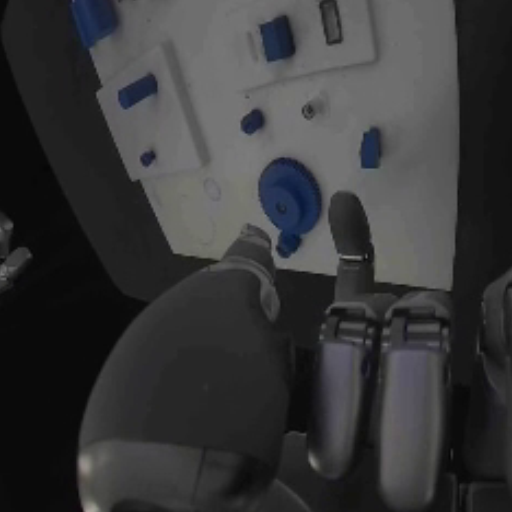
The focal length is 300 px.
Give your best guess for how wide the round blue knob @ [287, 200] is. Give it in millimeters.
52 mm

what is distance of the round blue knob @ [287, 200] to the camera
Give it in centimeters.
24.9 cm

